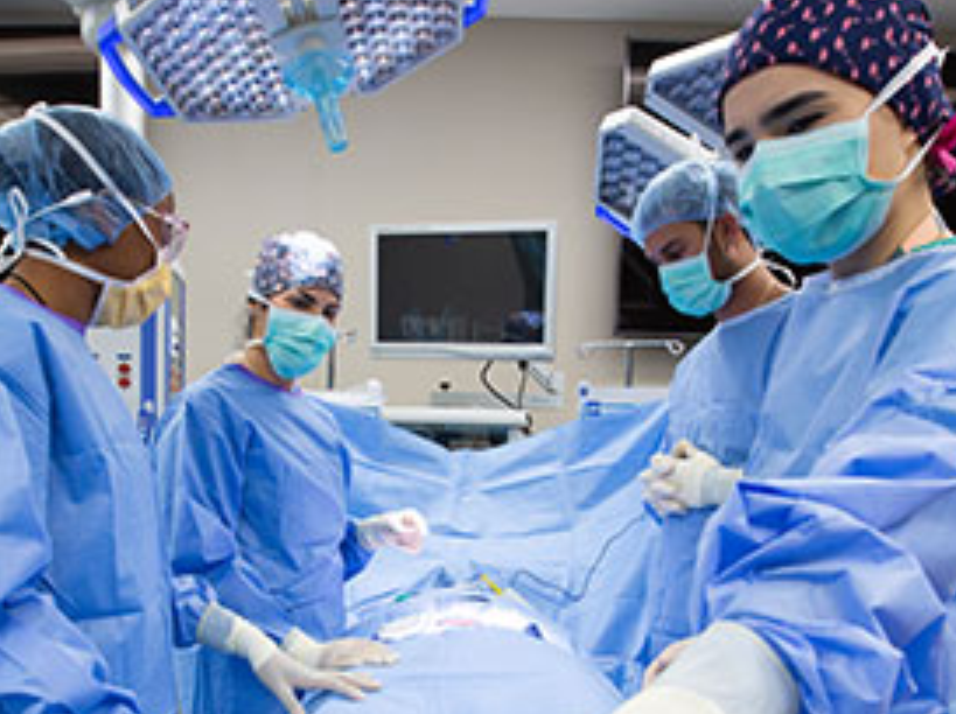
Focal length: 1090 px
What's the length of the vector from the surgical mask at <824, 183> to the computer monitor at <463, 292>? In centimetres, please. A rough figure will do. 133cm
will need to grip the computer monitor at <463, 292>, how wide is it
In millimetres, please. 365mm
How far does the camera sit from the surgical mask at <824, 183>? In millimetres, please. 938mm
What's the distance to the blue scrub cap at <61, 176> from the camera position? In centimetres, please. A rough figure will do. 115cm
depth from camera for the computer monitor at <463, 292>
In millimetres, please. 2225mm
